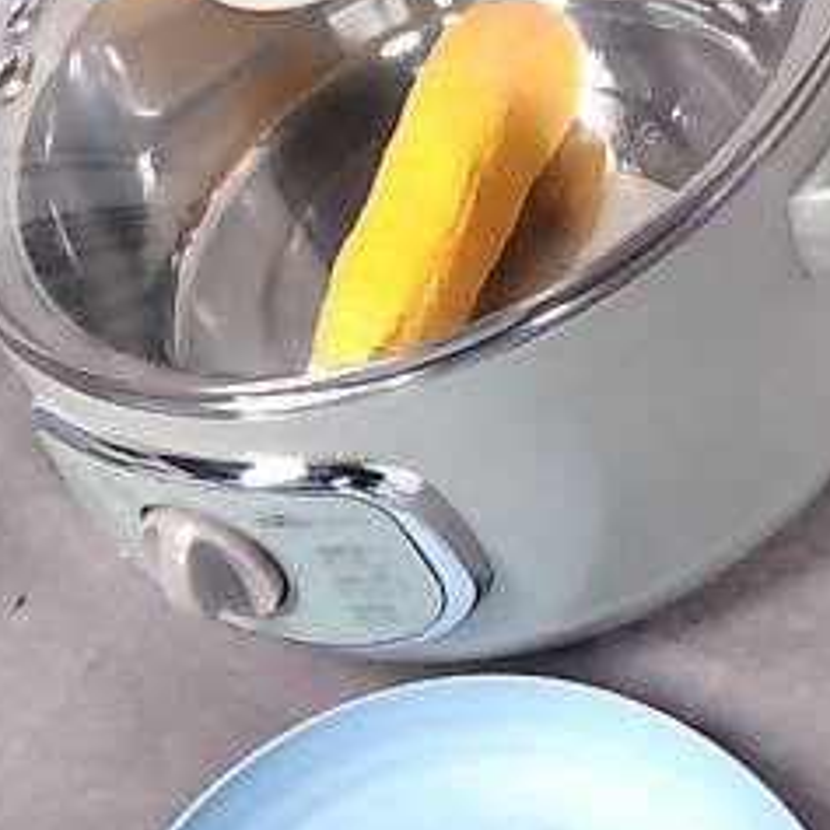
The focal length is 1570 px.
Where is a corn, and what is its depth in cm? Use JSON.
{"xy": [450, 180], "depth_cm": 41.3}
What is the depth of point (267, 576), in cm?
38.1
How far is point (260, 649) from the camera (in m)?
0.470
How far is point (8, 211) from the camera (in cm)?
41.1
